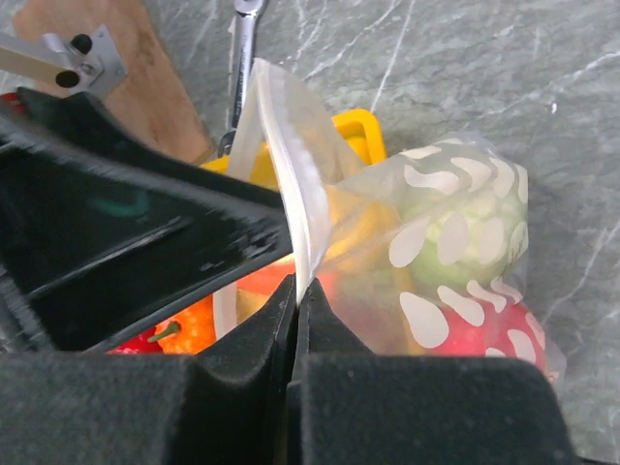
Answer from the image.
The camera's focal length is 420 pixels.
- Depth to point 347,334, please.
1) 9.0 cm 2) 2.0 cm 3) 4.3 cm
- 1)
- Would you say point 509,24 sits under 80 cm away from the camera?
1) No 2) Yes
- 2)
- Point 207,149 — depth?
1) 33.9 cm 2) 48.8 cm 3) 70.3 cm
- 2)
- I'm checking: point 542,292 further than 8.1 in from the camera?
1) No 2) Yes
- 2)
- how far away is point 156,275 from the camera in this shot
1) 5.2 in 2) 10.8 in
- 1)
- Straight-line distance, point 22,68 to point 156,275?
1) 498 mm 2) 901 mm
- 1)
